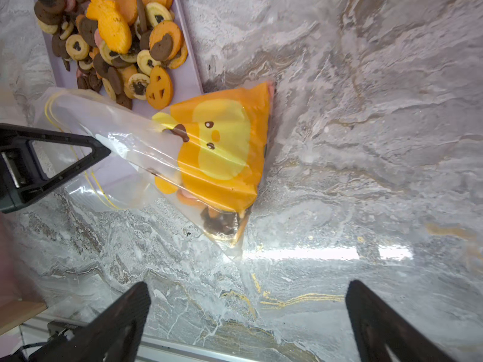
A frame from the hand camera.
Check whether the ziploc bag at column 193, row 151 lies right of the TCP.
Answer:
No
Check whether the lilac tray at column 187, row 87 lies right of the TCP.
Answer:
No
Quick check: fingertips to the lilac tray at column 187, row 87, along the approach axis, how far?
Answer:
I'd say 20.6 cm.
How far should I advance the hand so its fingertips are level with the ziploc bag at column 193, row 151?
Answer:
Looks like 10.8 cm.
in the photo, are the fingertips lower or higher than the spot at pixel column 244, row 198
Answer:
The fingertips are lower in the photo.
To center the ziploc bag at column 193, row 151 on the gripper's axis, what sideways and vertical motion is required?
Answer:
Move the gripper 4.7 cm left and 2.7 cm up.
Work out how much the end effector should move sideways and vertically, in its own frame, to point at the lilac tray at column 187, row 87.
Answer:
The alignment correction needed for the lilac tray at column 187, row 87 in the gripper frame is 7.3 cm left and 6.9 cm up.
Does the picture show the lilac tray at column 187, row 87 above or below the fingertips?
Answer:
The lilac tray at column 187, row 87 appears above the fingertips in the picture.
